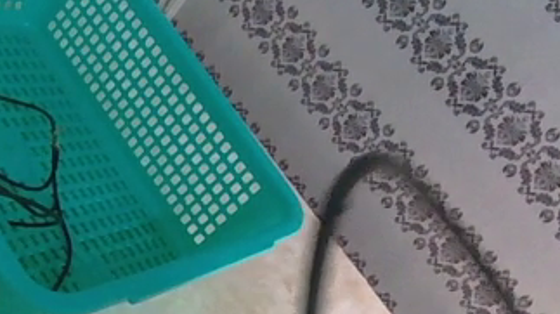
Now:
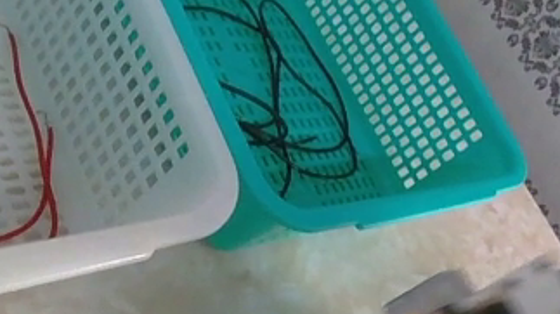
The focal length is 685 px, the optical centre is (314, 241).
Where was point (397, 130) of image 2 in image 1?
[182, 189]
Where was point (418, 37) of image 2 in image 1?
[190, 98]
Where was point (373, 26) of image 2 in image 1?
[146, 90]
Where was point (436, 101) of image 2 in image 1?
[213, 158]
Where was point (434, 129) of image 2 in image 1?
[215, 185]
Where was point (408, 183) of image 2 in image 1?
[198, 238]
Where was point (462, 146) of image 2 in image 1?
[243, 199]
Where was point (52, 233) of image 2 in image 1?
out of view
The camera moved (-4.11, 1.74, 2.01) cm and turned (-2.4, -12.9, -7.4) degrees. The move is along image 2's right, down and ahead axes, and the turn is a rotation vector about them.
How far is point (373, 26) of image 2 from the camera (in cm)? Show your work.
In image 1: (146, 90)
Lens distortion: small
Without the rotation = (146, 90) rotated by (2.4, 12.9, 7.4) degrees = (324, 54)
Shift in x = 324 - 373 = -49 px
Pixels from centre = 324 - 314 = 10 px
Depth = (focal length × move right - pixels from centre × move ahead) / shift = (685 × (-4.11) - 10 × 2.01) / (-49) = (-2815.35 - 20.1) / (-49) = -2835.45 / (-49) = 57.9 cm
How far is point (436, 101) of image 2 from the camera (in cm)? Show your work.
In image 1: (213, 158)
Lens distortion: small
Without the rotation = (213, 158) rotated by (2.4, 12.9, 7.4) degrees = (381, 127)
Shift in x = 381 - 436 = -55 px
Pixels from centre = 381 - 314 = 67 px
Depth = (focal length × move right - pixels from centre × move ahead) / shift = (685 × (-4.11) - 67 × 2.01) / (-55) = (-2815.35 - 134.67) / (-55) = -2950.02 / (-55) = 53.6 cm
